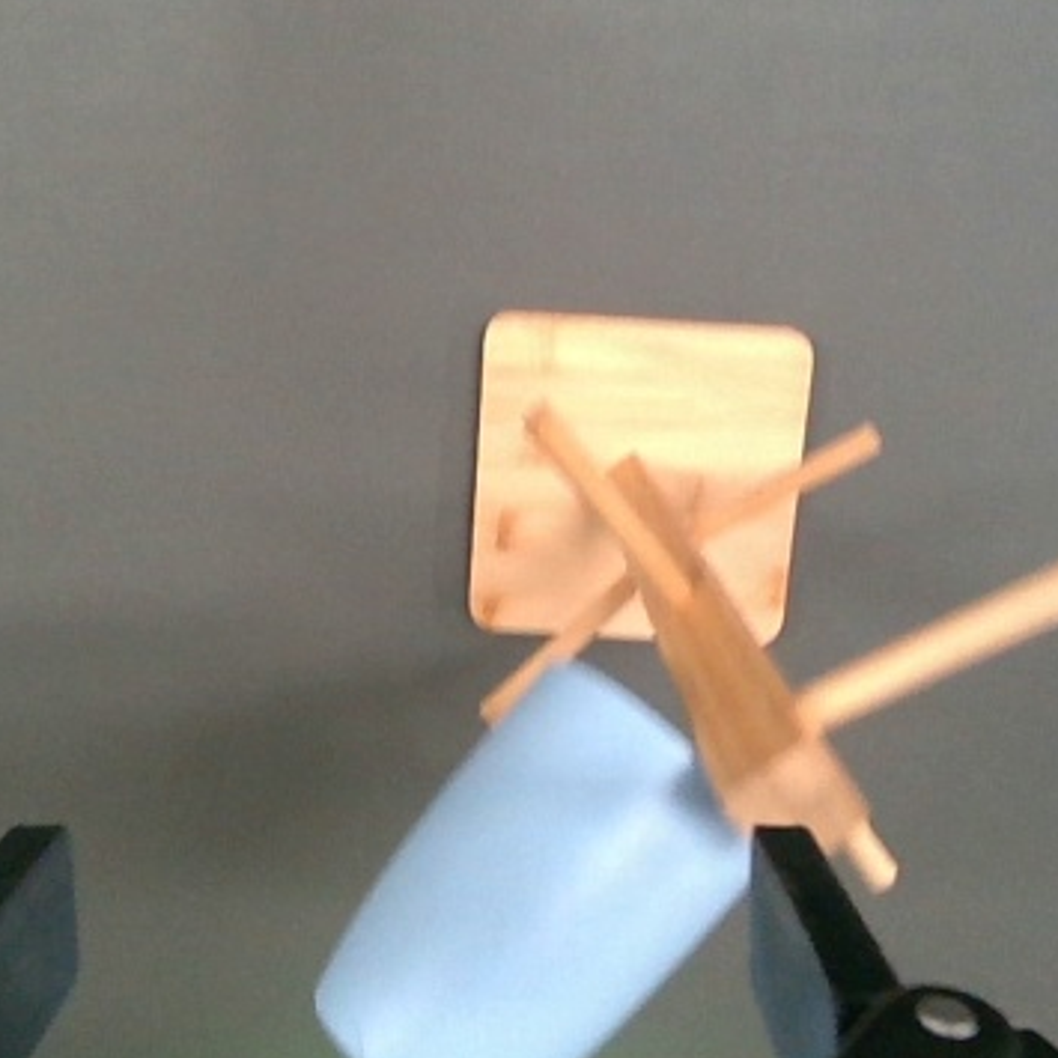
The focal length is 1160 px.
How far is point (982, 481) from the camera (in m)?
0.582
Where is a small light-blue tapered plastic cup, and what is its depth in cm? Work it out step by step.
Pixel: (570, 859)
Endpoints: (424, 815), (633, 1010)
Apparent span = sqrt((633 - 424)^2 + (1010 - 815)^2) = 286 px
Real span: about 7.0 cm
Distance from the camera = focal length * real span / apparent span = 1160 * 7.0 / 286 = 28.4 cm
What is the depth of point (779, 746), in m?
0.254
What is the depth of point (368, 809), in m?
0.622
